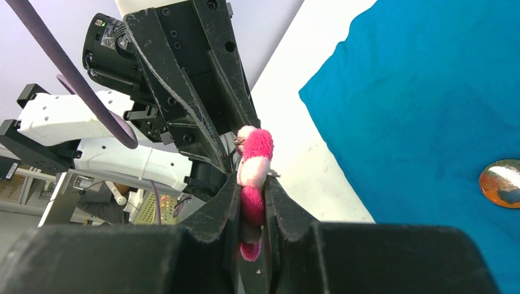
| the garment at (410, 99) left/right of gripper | right |
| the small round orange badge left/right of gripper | right |
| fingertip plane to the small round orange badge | 47 mm |
